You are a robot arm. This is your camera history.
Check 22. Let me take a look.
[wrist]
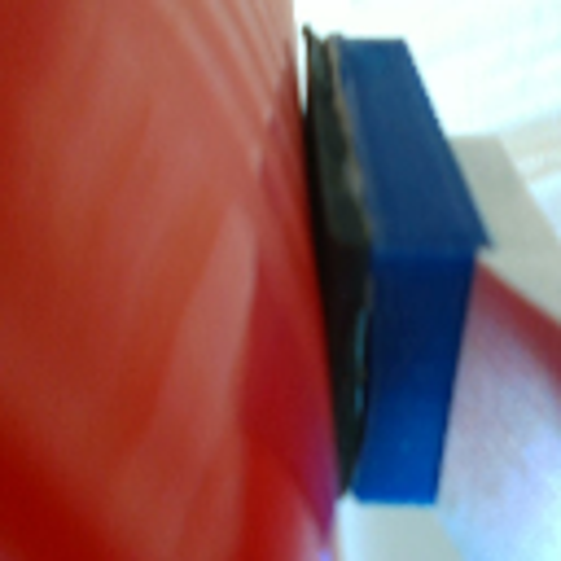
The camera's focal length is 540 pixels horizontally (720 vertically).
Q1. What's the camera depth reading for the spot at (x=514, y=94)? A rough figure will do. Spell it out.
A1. twenty-four centimetres

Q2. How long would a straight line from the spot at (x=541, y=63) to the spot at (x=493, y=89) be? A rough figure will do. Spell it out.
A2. two centimetres

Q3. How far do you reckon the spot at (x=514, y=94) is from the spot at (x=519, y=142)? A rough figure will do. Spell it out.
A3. two centimetres

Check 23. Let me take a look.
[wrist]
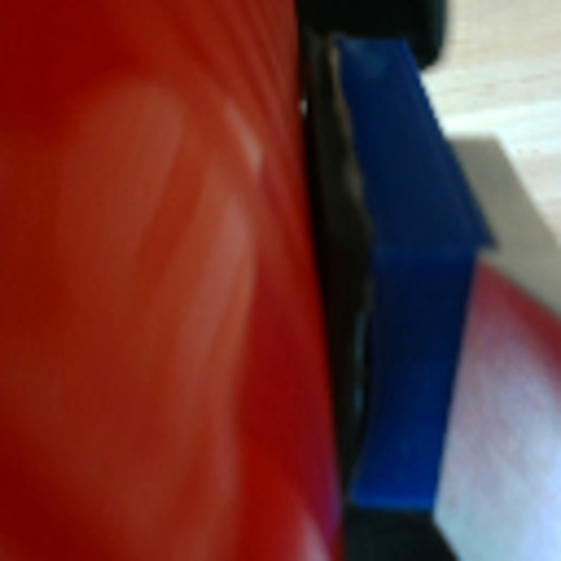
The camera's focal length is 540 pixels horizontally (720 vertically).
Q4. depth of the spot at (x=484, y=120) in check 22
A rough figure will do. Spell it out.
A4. twenty-five centimetres

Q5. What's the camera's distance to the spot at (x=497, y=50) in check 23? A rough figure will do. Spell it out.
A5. thirty-four centimetres

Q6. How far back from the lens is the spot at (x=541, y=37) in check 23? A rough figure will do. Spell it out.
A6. thirty-three centimetres

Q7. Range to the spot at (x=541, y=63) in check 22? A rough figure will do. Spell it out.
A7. twenty-three centimetres

